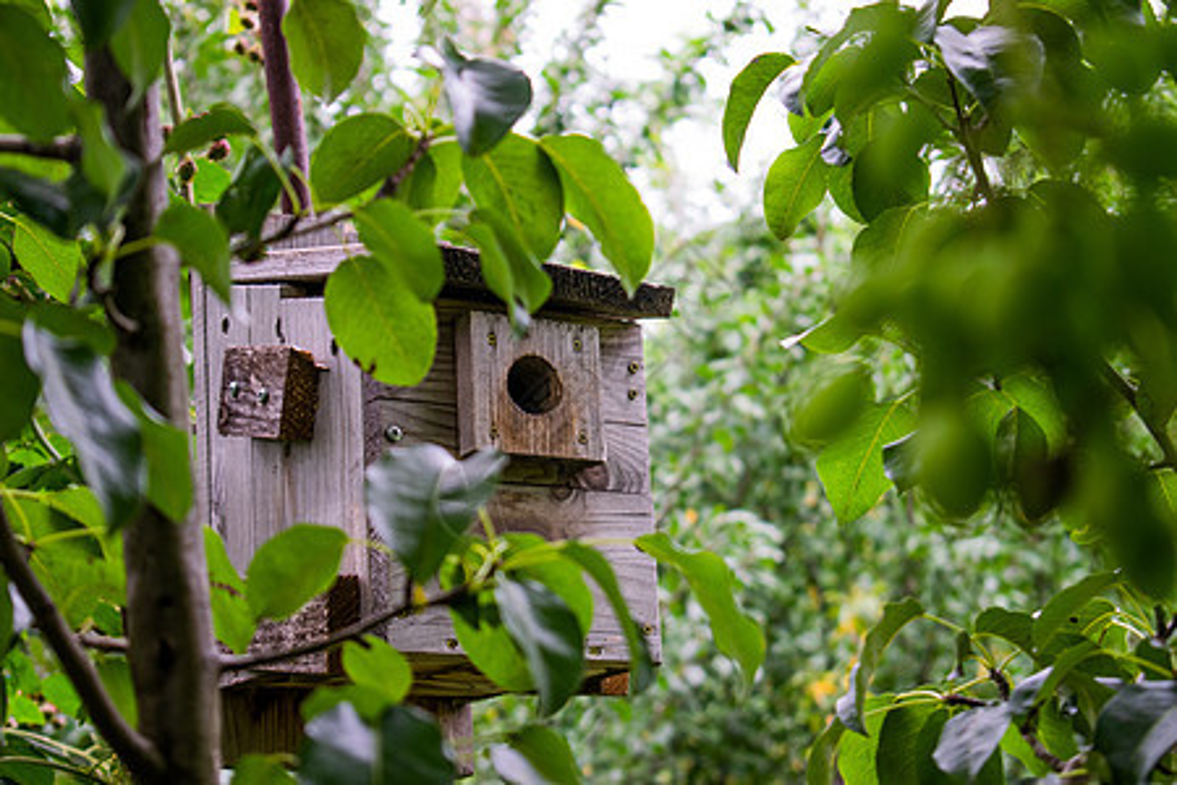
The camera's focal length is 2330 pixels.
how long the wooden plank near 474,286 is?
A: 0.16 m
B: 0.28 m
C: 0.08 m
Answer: B: 0.28 m
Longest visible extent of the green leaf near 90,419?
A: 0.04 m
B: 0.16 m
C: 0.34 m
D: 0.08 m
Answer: D: 0.08 m
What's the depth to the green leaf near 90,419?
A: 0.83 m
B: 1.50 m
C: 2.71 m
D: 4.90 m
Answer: A: 0.83 m
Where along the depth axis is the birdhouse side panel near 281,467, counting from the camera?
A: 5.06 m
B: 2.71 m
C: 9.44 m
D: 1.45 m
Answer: D: 1.45 m
